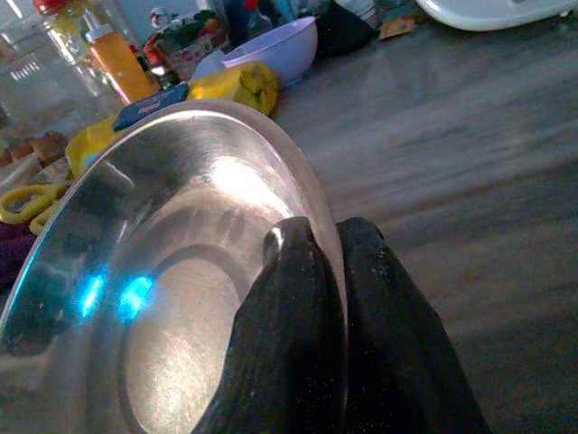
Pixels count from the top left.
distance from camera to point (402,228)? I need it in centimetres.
It's roughly 16.5 cm from the lens.
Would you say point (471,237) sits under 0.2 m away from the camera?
yes
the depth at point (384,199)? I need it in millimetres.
I'd estimate 186 mm.
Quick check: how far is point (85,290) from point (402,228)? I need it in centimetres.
That's roughly 14.7 cm.
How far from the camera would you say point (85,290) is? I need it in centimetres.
Somewhere near 16.6 cm.
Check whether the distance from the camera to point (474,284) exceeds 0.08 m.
yes
